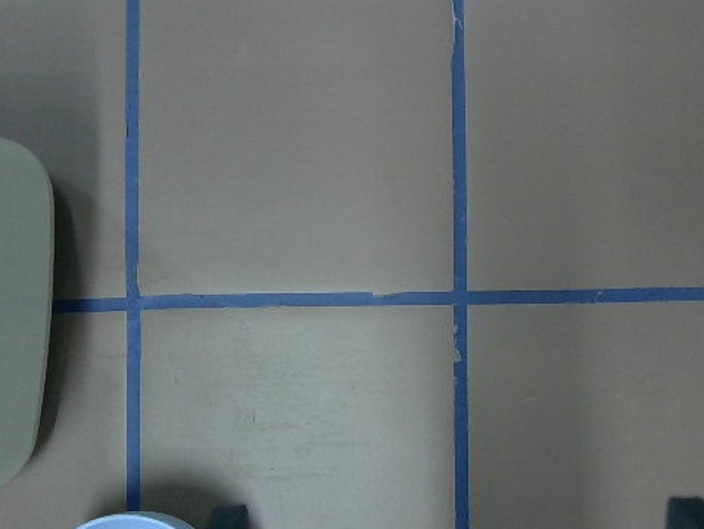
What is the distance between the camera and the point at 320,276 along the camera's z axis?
50.0 cm

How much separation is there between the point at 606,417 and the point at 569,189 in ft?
0.546

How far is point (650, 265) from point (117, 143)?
398mm

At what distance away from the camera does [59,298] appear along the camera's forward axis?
1.693 feet

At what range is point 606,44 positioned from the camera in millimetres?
485

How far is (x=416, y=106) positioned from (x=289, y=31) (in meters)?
0.108

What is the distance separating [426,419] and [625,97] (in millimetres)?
273

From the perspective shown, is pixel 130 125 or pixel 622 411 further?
pixel 130 125

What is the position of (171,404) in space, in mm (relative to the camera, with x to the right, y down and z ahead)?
(-131, 102, 507)

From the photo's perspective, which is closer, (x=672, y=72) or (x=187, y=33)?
(x=672, y=72)

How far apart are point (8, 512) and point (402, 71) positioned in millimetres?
433

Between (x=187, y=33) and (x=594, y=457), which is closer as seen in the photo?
(x=594, y=457)

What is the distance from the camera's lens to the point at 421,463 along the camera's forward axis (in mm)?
490

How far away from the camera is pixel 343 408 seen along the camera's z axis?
496 mm

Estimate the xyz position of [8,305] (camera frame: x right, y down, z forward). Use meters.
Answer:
(-0.220, 0.027, 0.455)

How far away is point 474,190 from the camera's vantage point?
1.610ft

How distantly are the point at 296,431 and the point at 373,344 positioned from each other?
0.276 ft

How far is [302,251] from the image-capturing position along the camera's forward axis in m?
0.501

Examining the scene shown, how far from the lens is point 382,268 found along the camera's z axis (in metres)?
0.496

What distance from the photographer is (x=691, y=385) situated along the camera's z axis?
1.552 ft

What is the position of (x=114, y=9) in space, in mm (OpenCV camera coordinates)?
(-174, -187, 517)
